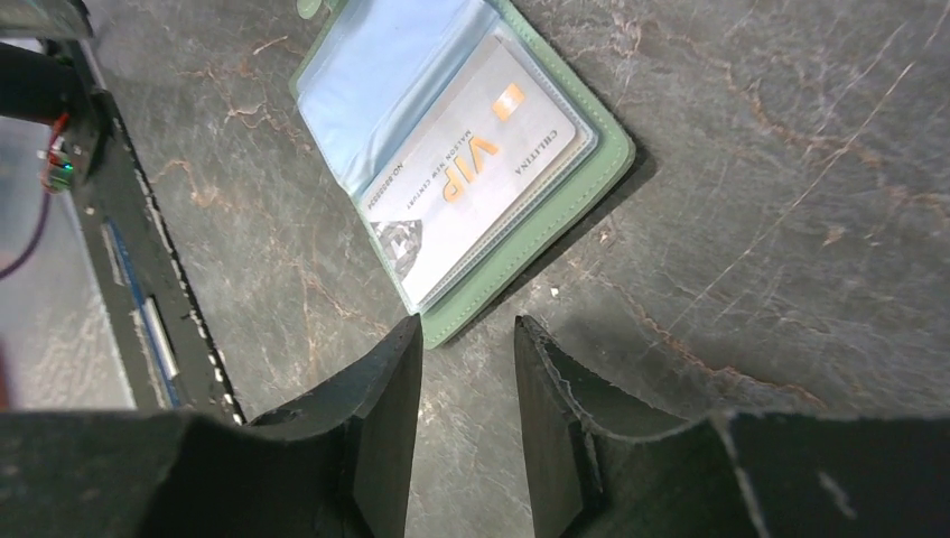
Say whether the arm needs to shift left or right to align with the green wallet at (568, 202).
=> right
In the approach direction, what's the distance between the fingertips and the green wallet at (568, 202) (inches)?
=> 1.1 inches
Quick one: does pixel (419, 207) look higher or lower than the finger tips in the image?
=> higher
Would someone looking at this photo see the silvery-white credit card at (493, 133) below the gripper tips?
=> no
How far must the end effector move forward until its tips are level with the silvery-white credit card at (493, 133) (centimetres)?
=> 5.6 centimetres
